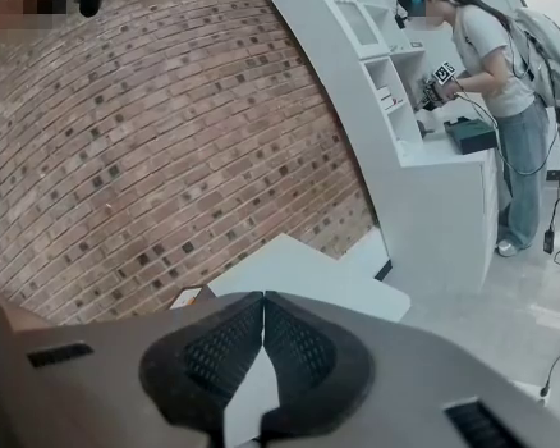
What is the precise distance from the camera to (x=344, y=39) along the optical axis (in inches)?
22.55

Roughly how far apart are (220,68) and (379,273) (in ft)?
4.79

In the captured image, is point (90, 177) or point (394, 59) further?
point (394, 59)

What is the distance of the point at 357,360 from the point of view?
0.166 ft

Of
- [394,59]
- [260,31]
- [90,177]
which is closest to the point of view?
[90,177]

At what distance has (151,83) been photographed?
0.56 meters

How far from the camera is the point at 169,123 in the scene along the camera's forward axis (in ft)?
2.05

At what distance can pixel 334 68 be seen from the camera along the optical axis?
71.0 cm

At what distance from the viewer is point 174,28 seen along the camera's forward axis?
526 millimetres

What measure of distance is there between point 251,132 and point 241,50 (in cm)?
41.5

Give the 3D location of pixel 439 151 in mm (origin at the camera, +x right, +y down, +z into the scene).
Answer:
(737, -306, 716)

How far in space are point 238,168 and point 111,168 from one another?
507 mm

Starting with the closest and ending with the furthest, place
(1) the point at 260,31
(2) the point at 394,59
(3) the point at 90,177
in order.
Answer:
(3) the point at 90,177 < (1) the point at 260,31 < (2) the point at 394,59

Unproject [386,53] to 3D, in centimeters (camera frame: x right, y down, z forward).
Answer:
(53.7, -80.1, 66.3)

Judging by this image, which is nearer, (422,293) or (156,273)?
(156,273)

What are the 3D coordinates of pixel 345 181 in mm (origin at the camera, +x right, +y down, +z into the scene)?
(371, -233, 1043)

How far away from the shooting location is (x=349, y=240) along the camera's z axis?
1.12m

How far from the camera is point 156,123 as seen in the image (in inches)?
23.74

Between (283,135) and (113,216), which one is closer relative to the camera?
(113,216)

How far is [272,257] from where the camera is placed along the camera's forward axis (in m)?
0.73

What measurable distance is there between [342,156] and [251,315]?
1.06 m

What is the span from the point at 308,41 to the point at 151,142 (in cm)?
85.6

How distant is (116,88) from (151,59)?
19.0 centimetres
